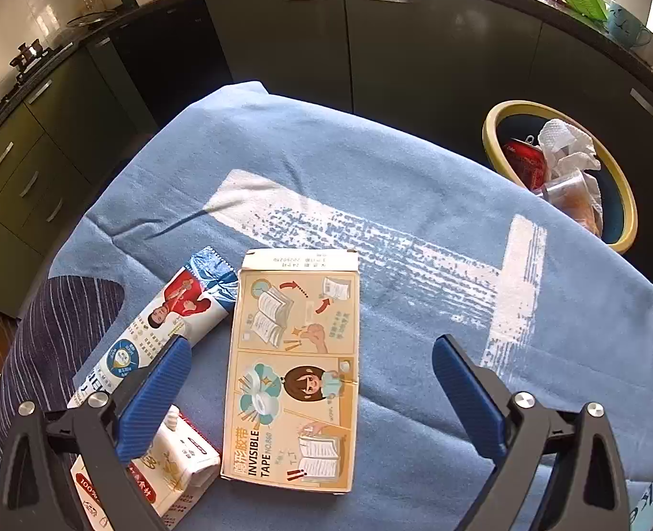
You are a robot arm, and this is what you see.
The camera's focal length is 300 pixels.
[request] How far off is the spot at (247, 115) from whoever took this picture? No need to be exact.
[reply] around 199 millimeters
[request] Work out how far the spot at (301, 343) is from the camera's viewpoint. No need to be exact.
[reply] around 122 millimeters
[request] Between the spot at (310, 6) and the spot at (292, 177), what's the distance? No need to be exact.
[reply] around 593 millimeters
[request] How much distance lies between the spot at (462, 243) and the spot at (247, 115), point to point? No need to be exact.
[reply] around 177 millimeters
